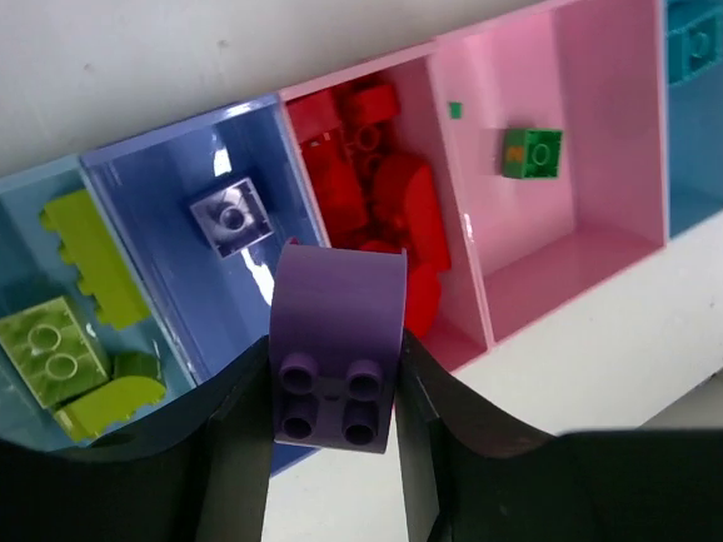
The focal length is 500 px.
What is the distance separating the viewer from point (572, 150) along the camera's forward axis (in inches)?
14.06

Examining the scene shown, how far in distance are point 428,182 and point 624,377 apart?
0.344 m

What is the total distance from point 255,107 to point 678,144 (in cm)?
32.9

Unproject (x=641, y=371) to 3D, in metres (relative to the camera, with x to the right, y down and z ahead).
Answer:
(0.274, 0.098, 0.483)

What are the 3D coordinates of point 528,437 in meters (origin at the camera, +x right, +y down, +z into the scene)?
(0.024, 0.024, 0.070)

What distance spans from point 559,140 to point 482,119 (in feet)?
0.177

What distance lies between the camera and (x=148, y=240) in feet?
0.820

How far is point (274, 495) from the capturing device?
1.084ft

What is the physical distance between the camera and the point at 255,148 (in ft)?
0.806

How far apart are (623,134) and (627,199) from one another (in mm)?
45

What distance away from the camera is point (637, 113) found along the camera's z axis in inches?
11.98

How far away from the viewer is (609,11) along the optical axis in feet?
0.953

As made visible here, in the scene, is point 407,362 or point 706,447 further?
point 407,362

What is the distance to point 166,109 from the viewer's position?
0.797 feet

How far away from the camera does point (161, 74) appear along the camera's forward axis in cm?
23.8

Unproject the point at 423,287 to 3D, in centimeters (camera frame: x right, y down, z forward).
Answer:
(3.2, 0.9, 25.7)

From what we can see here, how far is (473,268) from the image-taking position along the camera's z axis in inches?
10.39

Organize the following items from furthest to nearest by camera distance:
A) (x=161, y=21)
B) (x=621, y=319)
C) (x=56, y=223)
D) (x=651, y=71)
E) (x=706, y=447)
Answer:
1. (x=621, y=319)
2. (x=651, y=71)
3. (x=161, y=21)
4. (x=56, y=223)
5. (x=706, y=447)

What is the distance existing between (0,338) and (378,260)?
187 millimetres

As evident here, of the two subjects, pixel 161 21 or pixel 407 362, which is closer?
pixel 407 362

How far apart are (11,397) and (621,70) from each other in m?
0.368

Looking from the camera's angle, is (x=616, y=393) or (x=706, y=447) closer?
(x=706, y=447)

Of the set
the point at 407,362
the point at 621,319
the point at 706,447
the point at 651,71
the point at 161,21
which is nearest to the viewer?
the point at 706,447
